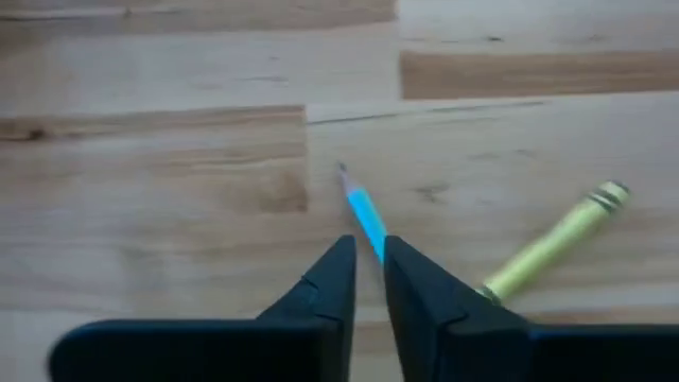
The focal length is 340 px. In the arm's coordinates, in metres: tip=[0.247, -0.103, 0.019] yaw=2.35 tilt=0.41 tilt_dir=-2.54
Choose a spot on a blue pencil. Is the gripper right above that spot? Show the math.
Blue pencil: pixel (363, 215)
Spot straight below the gripper: (363, 245)
Error right in the image: about -0.001 m
Error up in the image: about 0.012 m
Image right, in the arm's axes = (cos(yaw), sin(yaw)) = (cos(2.35), sin(2.35)) = (-0.703, 0.711)
Image up, in the arm's axes = (-sin(yaw), cos(yaw)) = (-0.711, -0.703)
Move = error right * image right + error up * image up = -0.001 * (-0.703, 0.711) + 0.012 * (-0.711, -0.703) = (-0.008, -0.009) m
New position = tip + move = (0.247, -0.103) + (-0.008, -0.009) = (0.239, -0.112) m
Distance to move = sqrt((-0.008)^2 + (-0.009)^2) = 0.012 m
Lined up (within 0.02 m)? 0.012 < 0.02, so yes
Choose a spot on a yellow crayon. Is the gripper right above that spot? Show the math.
Yellow crayon: pixel (554, 241)
Spot straight below the gripper: (363, 245)
Error right in the image: about 0.076 m
Error up in the image: about 0.001 m
Image right, in the arm's axes = (cos(yaw), sin(yaw)) = (cos(2.35), sin(2.35)) = (-0.703, 0.711)
Image up, in the arm's axes = (-sin(yaw), cos(yaw)) = (-0.711, -0.703)
Move = error right * image right + error up * image up = 0.076 * (-0.703, 0.711) + 0.001 * (-0.711, -0.703) = (-0.054, 0.053) m
New position = tip + move = (0.247, -0.103) + (-0.054, 0.053) = (0.193, -0.050) m
Distance to move = sqrt((-0.054)^2 + 0.053^2) = 0.076 m
Lined up (within 0.02 m)? 0.076 >= 0.02, so no
